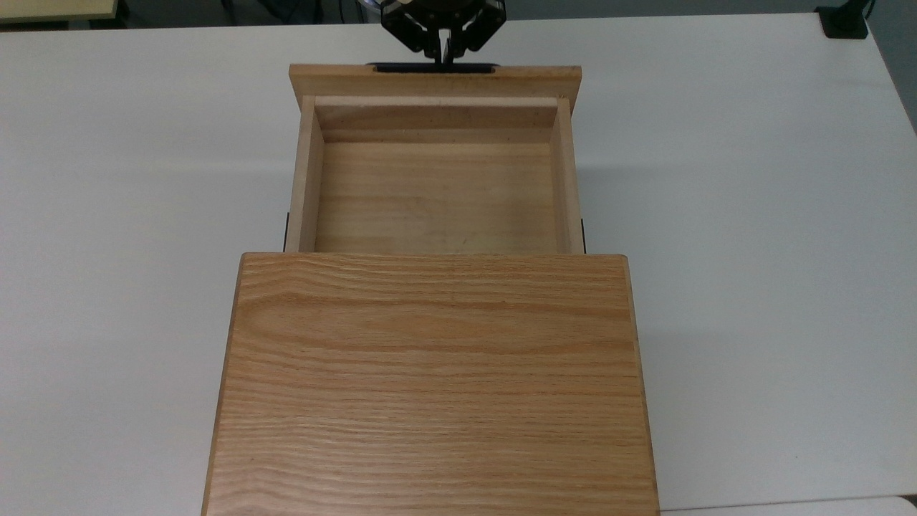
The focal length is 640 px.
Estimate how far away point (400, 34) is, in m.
0.666
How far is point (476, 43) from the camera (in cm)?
68.5
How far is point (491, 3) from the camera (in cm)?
64.5
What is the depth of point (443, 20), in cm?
65.2
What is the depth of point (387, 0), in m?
0.654
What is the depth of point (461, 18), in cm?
63.9
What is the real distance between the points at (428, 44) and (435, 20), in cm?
4.4
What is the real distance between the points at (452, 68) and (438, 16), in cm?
8.3
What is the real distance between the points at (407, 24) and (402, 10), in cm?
2.7
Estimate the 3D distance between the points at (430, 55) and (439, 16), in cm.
6.5
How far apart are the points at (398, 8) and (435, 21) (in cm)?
3.9
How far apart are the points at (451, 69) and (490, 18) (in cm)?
8.7
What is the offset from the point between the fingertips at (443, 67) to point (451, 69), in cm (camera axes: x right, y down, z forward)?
1.0, 0.7, -1.1
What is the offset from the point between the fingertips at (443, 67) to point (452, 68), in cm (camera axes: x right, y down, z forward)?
1.1, 0.6, -1.5
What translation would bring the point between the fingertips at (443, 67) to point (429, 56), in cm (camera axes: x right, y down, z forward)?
-1.4, -0.3, -2.9
